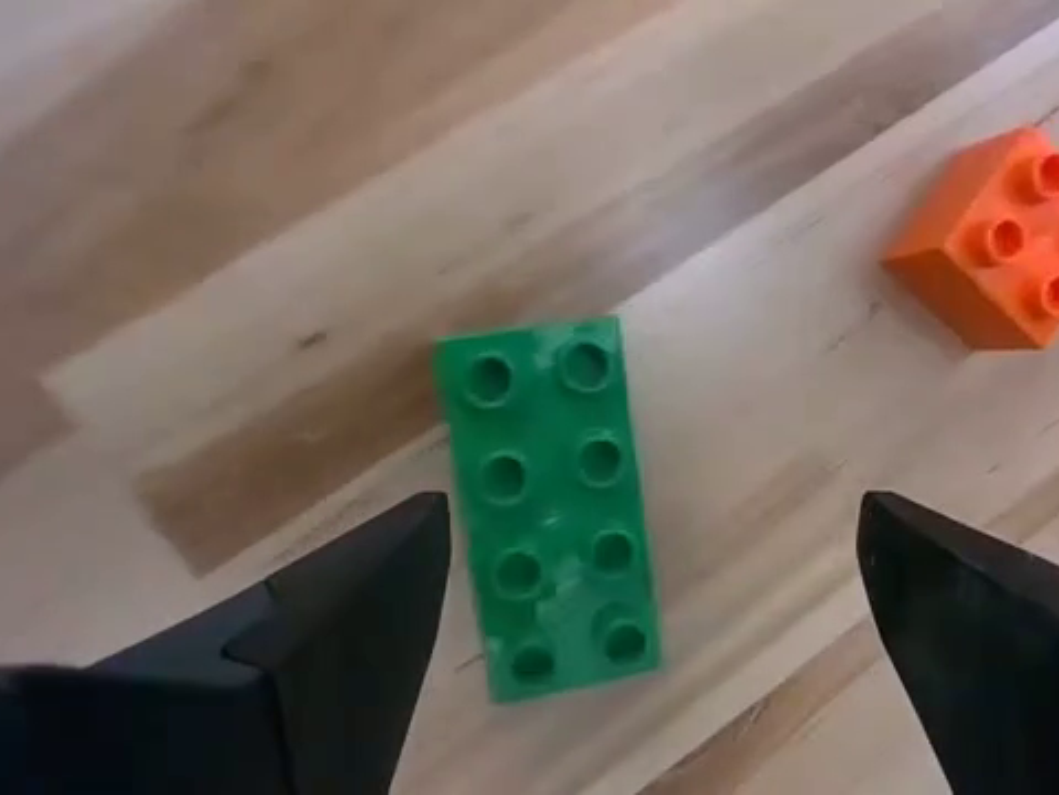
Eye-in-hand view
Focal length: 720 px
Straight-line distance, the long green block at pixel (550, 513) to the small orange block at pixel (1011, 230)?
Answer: The segment joining the long green block at pixel (550, 513) and the small orange block at pixel (1011, 230) has a length of 4 inches.
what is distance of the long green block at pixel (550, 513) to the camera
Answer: From the viewpoint of this photo, the long green block at pixel (550, 513) is 5 inches away.
